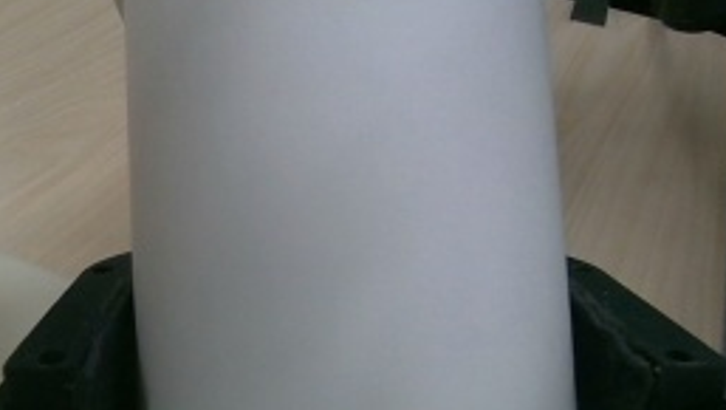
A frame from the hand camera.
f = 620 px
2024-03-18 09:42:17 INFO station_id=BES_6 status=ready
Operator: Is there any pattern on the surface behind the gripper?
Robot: Yes, it has a light wood-grain pattern with fine streaks.
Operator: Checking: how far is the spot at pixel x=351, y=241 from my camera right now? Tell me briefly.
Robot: 62 mm.
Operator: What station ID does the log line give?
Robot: The station ID in the log line is BES_6.
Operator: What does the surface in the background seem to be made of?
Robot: Wood or wood-effect laminate
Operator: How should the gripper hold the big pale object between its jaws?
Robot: Grip it gently and evenly from both sides so it doesn't get dented or slip.
